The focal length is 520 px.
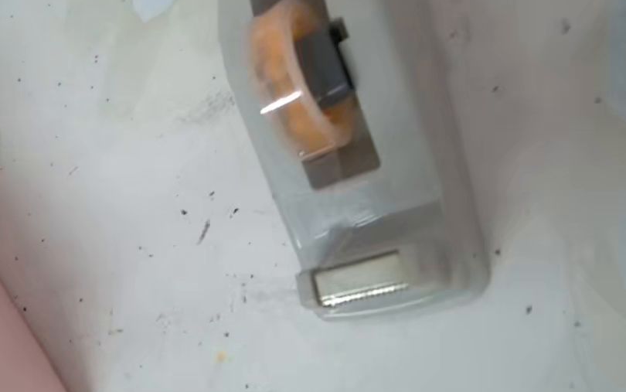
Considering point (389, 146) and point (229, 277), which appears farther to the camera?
point (229, 277)

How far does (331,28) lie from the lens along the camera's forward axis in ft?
0.501

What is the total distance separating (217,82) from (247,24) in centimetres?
7.1

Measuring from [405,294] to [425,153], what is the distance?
3.7cm

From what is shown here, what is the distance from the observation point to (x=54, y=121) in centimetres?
27.5

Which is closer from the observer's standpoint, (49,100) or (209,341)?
(209,341)

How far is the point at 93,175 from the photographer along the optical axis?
25.6 centimetres

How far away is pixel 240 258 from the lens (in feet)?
0.702

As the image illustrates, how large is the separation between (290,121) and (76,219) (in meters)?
0.162

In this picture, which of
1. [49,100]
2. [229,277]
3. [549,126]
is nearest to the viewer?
[549,126]

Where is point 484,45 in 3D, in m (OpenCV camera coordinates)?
(0.053, -0.045, 0.184)

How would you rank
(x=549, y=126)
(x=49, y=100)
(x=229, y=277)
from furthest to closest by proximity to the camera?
(x=49, y=100), (x=229, y=277), (x=549, y=126)

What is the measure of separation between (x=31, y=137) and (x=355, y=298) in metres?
0.230

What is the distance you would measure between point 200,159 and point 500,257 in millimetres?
124

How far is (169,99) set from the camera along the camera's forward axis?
240 millimetres

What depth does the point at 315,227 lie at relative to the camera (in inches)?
6.63

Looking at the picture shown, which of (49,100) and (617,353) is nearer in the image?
(617,353)

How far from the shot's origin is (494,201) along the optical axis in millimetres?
178

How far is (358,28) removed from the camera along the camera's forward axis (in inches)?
5.90

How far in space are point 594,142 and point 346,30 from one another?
3.09 inches

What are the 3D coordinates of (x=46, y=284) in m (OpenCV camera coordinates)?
(-0.148, 0.046, 0.264)

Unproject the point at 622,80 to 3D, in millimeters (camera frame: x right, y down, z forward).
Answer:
(84, -30, 169)

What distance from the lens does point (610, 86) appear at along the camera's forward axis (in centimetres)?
17.0
